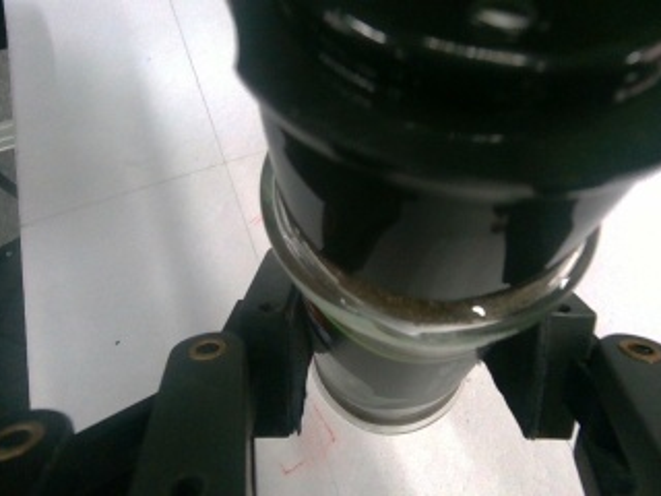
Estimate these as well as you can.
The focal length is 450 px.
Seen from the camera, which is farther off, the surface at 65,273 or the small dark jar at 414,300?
The surface at 65,273.
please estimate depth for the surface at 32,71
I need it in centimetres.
~28.5 cm.
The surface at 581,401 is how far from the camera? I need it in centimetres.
~7.1 cm.
